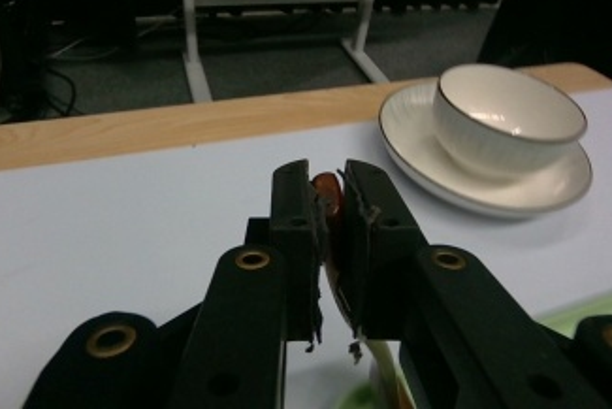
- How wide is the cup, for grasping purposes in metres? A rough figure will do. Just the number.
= 0.10
